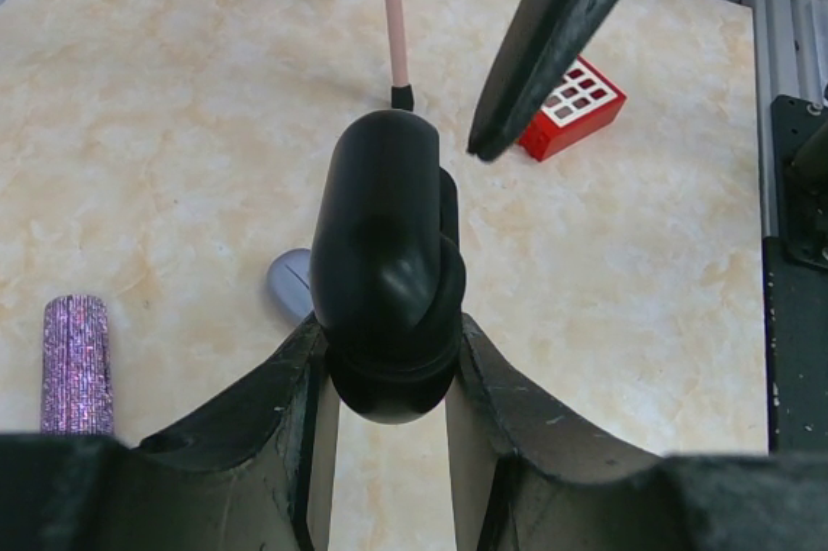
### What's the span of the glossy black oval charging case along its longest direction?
64 mm

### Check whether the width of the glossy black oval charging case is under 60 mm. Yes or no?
yes

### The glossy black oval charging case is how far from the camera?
104 mm

